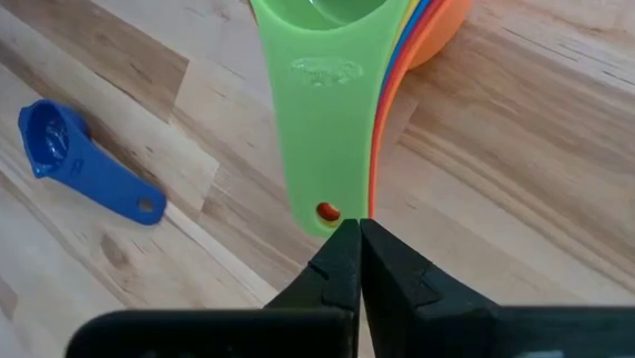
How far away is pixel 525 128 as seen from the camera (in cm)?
14.5

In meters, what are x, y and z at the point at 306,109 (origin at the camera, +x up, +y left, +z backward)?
(0.023, 0.003, -0.118)

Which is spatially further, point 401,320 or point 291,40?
point 291,40

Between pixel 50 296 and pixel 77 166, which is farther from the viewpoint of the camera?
pixel 50 296

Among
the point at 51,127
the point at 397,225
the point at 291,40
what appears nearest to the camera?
the point at 291,40

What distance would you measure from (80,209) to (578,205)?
1.061 ft

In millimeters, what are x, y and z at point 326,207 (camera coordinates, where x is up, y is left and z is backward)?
(-10, -4, -131)

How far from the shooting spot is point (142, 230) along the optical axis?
254mm

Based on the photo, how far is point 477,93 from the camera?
15.2 cm

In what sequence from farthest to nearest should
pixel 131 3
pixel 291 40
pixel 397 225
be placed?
pixel 131 3, pixel 397 225, pixel 291 40

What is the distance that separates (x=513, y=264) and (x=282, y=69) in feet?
0.41

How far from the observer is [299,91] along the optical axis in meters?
0.12

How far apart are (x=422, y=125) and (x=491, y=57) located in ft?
0.13

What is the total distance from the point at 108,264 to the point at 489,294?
261 millimetres

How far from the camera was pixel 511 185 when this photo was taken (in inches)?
5.89

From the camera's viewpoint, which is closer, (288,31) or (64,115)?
(288,31)

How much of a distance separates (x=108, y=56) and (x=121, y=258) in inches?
5.72

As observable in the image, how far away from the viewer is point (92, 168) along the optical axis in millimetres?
243

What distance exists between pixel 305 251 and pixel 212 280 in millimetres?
72

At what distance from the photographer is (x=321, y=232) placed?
0.435 feet

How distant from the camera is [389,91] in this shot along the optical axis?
112 millimetres

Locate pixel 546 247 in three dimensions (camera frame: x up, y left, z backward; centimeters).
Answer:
(-2.8, -9.5, -14.6)

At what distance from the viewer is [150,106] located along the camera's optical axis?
0.24m
